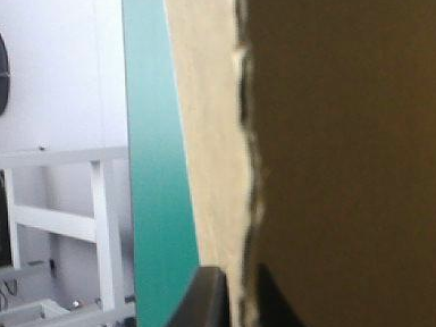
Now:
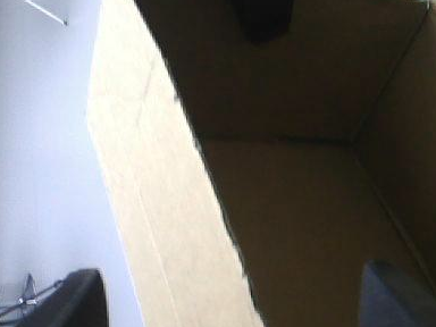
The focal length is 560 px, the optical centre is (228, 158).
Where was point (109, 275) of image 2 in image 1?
[35, 39]
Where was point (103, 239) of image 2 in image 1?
out of view
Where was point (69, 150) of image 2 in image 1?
out of view
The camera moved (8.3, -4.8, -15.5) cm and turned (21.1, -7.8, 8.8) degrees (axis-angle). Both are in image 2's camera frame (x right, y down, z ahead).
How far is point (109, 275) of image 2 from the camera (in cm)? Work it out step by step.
In image 1: (35, 39)
Lens distortion: small
With the camera's turn undone = (35, 39) rotated by (-21.1, 7.8, -8.8) degrees = (118, 272)
Shift in x = 118 - 109 = 9 px, too small to triangulate
Depth ≈ 321.6 cm
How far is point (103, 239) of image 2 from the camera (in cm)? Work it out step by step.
In image 1: out of view, so can't triangulate
Depth ≈ 328.9 cm
